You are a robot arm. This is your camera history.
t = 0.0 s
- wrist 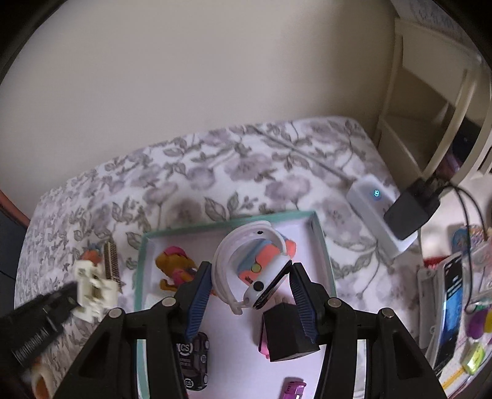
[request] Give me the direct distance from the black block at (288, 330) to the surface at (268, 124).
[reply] About 0.358 meters.
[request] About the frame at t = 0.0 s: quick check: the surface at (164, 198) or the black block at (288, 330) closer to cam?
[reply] The black block at (288, 330).
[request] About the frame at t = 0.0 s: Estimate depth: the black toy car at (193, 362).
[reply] About 0.142 meters.
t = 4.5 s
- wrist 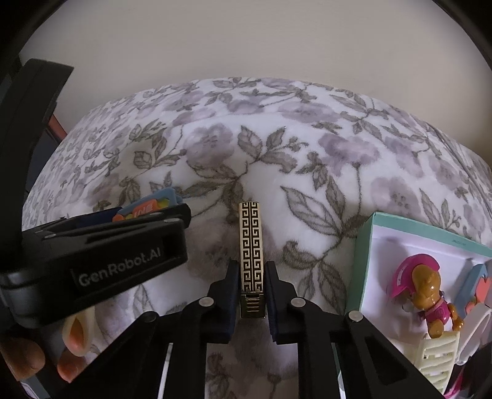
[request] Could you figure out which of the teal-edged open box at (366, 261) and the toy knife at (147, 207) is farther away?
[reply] The toy knife.
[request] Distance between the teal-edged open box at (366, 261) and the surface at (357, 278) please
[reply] About 0.015 meters.
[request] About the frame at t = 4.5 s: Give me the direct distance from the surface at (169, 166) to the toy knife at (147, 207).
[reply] About 0.071 meters.
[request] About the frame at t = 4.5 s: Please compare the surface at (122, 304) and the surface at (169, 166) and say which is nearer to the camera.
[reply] The surface at (122, 304).
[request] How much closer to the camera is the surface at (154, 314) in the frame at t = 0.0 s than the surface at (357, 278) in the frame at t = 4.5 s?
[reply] 0.036 meters.
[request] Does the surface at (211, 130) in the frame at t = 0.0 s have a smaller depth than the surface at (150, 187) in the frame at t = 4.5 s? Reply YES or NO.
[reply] NO.
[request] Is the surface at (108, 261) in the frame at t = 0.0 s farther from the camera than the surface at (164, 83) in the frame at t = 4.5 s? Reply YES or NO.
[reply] NO.
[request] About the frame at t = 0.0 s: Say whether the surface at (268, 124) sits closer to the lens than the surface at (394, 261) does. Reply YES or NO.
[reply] NO.
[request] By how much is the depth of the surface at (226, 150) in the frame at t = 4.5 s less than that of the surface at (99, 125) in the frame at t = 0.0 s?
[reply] 0.136 meters.
